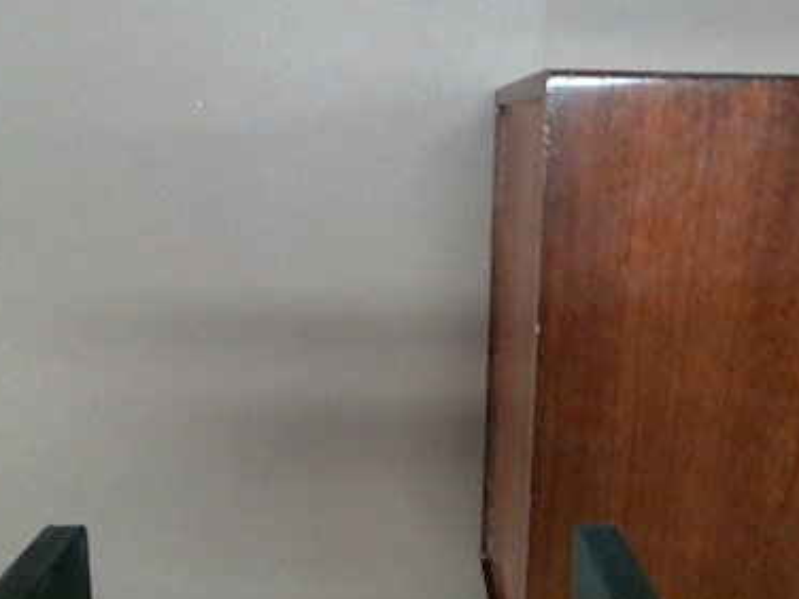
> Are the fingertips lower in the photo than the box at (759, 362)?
yes
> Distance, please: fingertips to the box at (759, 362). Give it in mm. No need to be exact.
269
